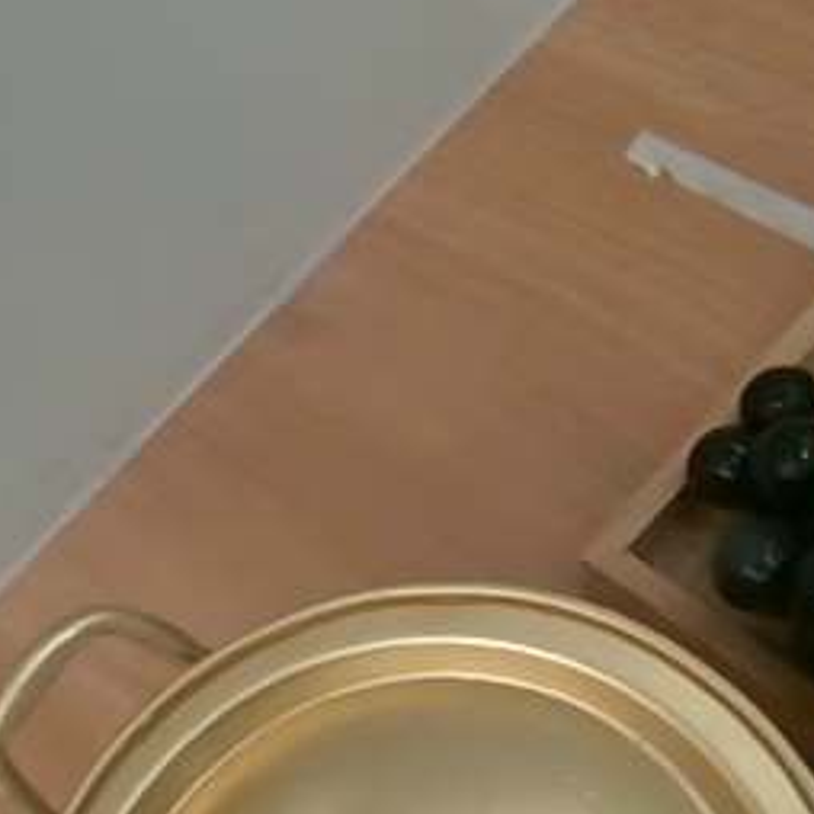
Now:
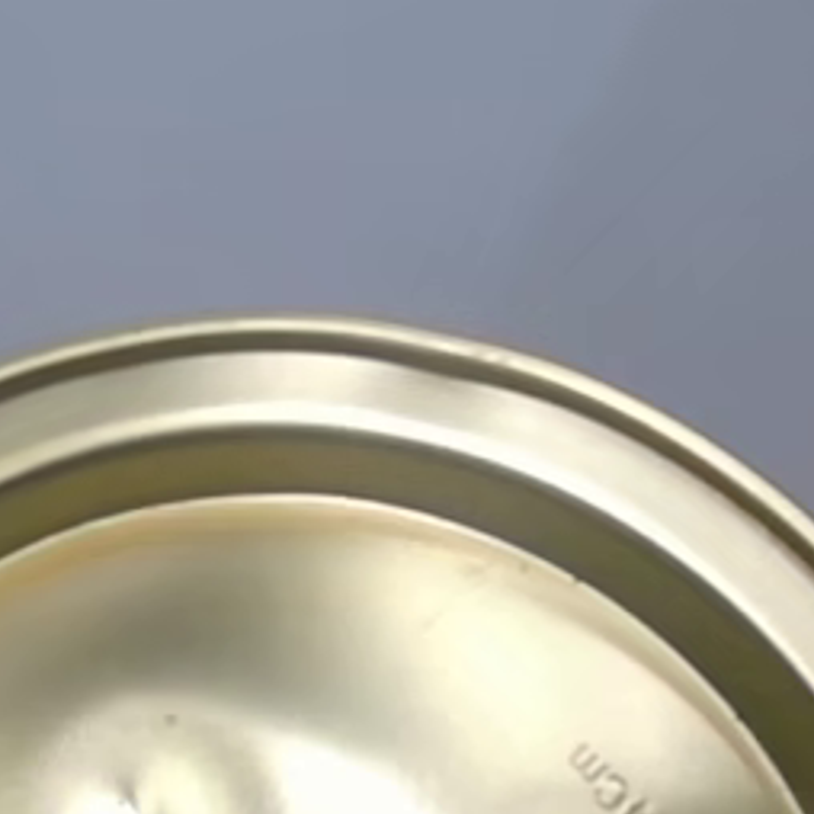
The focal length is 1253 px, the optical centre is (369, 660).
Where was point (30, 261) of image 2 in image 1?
out of view
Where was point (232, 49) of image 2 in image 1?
out of view
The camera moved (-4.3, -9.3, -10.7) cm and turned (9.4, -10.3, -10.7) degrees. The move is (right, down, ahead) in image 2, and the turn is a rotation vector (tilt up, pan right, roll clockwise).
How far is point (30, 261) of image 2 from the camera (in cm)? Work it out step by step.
In image 1: out of view, so can't triangulate
Depth by eye: about 26.7 cm
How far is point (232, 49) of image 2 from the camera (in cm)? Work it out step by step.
In image 1: out of view, so can't triangulate
Depth by eye: about 26.2 cm
